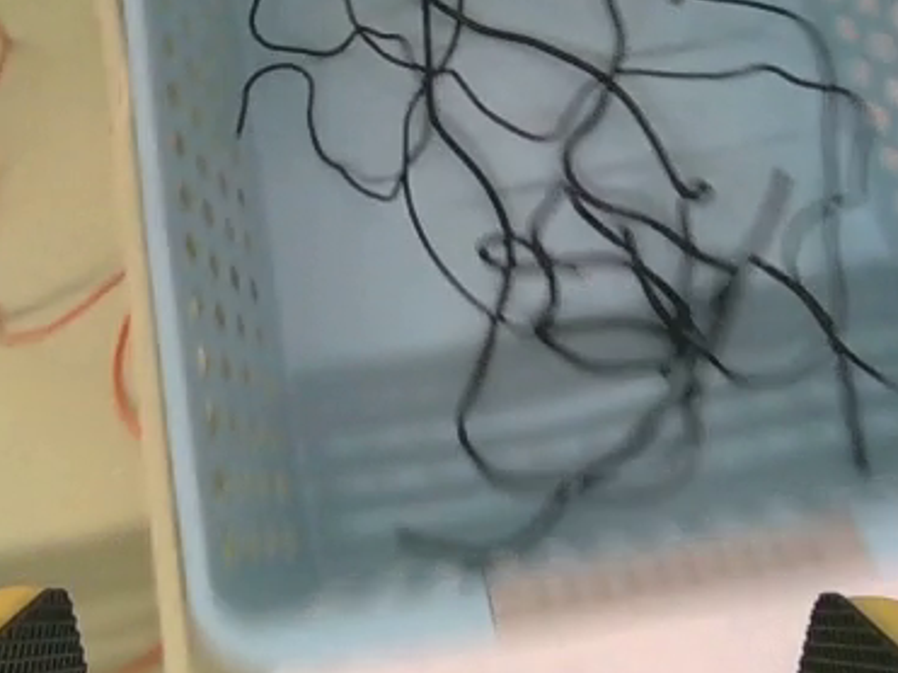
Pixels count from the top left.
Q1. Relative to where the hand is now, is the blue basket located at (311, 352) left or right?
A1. Left.

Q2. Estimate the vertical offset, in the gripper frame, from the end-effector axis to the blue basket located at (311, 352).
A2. 8.3 cm down.

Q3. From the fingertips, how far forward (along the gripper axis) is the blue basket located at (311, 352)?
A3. 19.4 cm.

